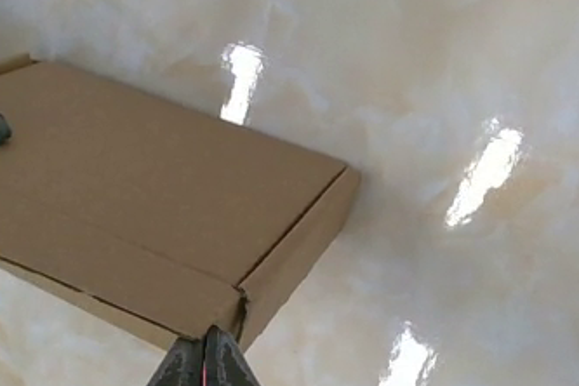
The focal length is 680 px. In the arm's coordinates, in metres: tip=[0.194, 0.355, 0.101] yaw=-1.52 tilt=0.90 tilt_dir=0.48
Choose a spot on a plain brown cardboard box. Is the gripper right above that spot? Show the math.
Plain brown cardboard box: at (167, 218)
Spot straight below the gripper: (271, 320)
Offset right in the picture ≈ -0.023 m
Offset up in the picture ≈ 0.027 m
Picture right, in the arm's axes = (cos(yaw), sin(yaw)) = (cos(-1.52), sin(-1.52)) = (0.051, -0.999)
Picture up, in the arm's axes = (-sin(yaw), cos(yaw)) = (0.999, 0.051)
Move = offset right · picture right + offset up · picture up = -0.023 · (0.051, -0.999) + 0.027 · (0.999, 0.051) = (0.026, 0.024) m
New position = tip + move = (0.194, 0.355) + (0.026, 0.024) = (0.220, 0.379) m
Length of the move = √(0.026² + 0.024²) = 0.035 m
Lined up (within 0.02 m)? 0.035 ≥ 0.02, so no
